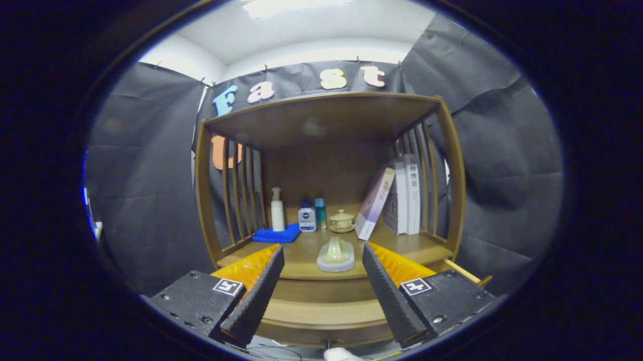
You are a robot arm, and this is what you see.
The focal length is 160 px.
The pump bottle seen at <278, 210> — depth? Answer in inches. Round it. Somewhere near 22 in.
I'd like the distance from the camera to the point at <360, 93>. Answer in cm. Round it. I'd estimate 27 cm.
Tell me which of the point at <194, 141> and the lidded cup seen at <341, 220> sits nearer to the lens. The nearer one is the lidded cup seen at <341, 220>.
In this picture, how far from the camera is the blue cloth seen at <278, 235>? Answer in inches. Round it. About 19 in.
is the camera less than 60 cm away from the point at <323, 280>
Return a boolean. True
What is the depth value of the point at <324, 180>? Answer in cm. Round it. About 61 cm from the camera.
